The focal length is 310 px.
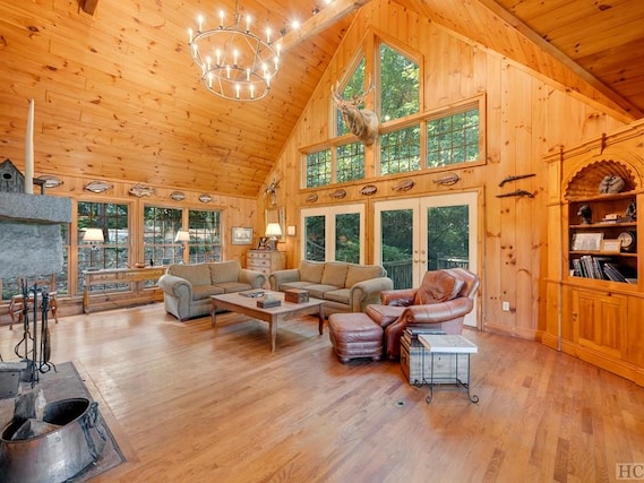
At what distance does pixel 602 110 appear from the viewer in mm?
3386

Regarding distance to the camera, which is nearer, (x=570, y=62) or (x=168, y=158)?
(x=570, y=62)

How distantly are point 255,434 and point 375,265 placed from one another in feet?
12.2

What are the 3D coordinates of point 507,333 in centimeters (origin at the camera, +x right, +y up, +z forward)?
(246, -122, 409)

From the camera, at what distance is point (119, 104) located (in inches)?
189

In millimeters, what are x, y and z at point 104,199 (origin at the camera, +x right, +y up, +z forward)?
(-3917, 756, 5715)

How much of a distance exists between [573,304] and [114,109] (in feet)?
21.7

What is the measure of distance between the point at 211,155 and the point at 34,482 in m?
5.63

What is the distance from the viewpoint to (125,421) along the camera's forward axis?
7.25 ft

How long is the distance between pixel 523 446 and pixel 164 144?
632 centimetres

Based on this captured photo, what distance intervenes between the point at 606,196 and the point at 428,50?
340 centimetres

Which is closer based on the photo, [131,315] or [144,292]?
[131,315]

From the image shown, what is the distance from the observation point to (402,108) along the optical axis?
5371 millimetres

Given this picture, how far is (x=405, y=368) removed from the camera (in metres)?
2.84

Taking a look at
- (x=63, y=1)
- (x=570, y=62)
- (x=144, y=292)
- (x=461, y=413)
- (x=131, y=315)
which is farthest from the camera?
(x=144, y=292)

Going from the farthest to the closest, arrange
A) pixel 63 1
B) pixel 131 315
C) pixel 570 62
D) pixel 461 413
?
pixel 131 315 > pixel 63 1 > pixel 570 62 > pixel 461 413

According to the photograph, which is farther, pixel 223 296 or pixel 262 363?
pixel 223 296

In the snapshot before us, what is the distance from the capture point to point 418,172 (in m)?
4.97

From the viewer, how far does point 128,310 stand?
216 inches

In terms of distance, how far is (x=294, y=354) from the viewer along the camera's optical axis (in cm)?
342

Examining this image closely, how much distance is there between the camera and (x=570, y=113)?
3.63 m

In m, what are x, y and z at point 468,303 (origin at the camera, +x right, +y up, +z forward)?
(1.47, -0.63, 3.11)

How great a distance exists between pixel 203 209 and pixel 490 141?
19.0 feet
